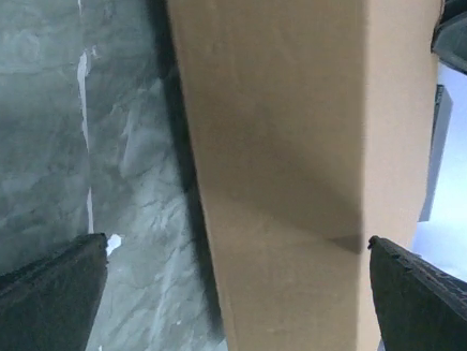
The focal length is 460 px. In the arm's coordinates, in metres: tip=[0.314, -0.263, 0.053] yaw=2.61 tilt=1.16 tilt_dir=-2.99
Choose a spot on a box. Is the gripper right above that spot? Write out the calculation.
Box: pixel (305, 4)
Going straight down, the gripper lands at: (139, 222)
Offset right in the image ≈ 0.003 m
Offset up in the image ≈ 0.071 m
Image right, in the arm's axes = (cos(yaw), sin(yaw)) = (cos(2.61), sin(2.61)) = (-0.862, 0.507)
Image up, in the arm's axes = (-sin(yaw), cos(yaw)) = (-0.507, -0.862)
Move = offset right × image right + offset up × image up = 0.003 × (-0.862, 0.507) + 0.071 × (-0.507, -0.862) = (-0.039, -0.060) m
Target = tip + move = (0.314, -0.263) + (-0.039, -0.060) = (0.275, -0.323) m
Distance to move = √((-0.039)² + (-0.060)²) = 0.072 m
Lined up (within 0.02 m)? 0.072 ≥ 0.02, so no
